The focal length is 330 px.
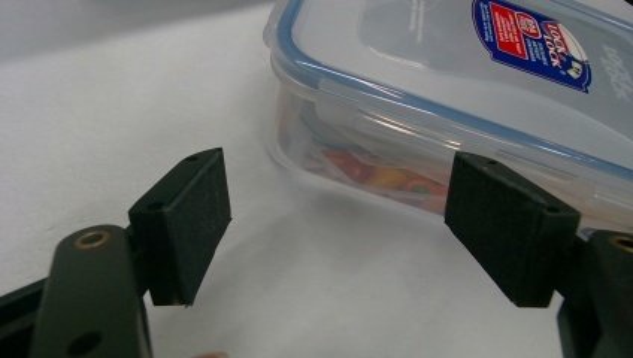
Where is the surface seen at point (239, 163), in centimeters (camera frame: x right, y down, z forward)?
(-3.6, -0.8, 15.3)

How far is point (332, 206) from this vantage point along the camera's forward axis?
0.152m

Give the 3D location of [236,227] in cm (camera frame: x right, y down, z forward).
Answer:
(-3.4, 2.0, 13.6)

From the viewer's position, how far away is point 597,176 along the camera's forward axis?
0.114m

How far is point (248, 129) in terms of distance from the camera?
0.539 feet

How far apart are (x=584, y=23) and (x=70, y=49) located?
26.0 cm

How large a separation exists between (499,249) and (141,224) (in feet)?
0.285

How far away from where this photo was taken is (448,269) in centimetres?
15.0

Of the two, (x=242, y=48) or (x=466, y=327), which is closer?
(x=466, y=327)

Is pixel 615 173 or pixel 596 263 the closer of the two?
pixel 596 263

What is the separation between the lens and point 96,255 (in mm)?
64

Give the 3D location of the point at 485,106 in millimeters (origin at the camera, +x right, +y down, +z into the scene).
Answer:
(61, -26, 116)

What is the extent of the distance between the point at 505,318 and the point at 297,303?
0.312ft

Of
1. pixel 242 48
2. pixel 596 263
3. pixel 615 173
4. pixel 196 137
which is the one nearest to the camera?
pixel 596 263

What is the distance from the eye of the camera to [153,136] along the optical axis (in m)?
0.149

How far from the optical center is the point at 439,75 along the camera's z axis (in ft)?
0.389

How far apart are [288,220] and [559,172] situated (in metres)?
0.105

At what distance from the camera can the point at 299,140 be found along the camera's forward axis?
14.4cm

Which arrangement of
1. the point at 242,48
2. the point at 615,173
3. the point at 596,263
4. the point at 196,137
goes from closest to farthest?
the point at 596,263, the point at 615,173, the point at 196,137, the point at 242,48

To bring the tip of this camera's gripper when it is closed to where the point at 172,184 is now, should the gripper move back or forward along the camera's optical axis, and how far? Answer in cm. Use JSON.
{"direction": "back", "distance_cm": 2.8}

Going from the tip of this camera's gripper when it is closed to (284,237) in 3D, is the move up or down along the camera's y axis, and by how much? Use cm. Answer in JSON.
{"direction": "down", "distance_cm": 3.0}

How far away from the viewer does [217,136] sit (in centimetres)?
15.7

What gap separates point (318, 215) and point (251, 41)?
120 mm

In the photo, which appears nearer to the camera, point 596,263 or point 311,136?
point 596,263

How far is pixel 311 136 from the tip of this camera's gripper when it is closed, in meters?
0.035

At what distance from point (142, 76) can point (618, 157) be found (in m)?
0.211

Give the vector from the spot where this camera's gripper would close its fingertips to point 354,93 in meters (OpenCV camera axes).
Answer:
(0.007, -0.023, -0.004)
